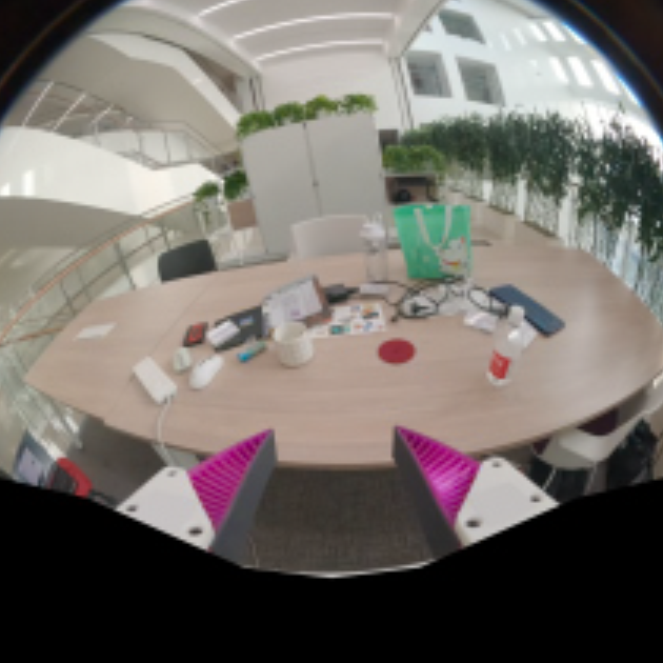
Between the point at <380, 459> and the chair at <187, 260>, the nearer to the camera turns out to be the point at <380, 459>.
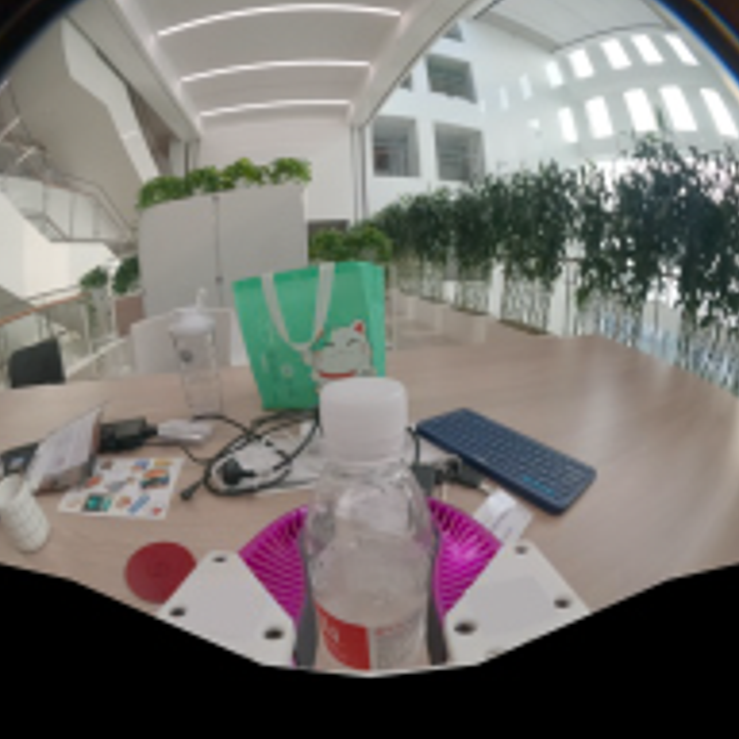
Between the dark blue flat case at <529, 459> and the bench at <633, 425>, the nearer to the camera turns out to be the dark blue flat case.
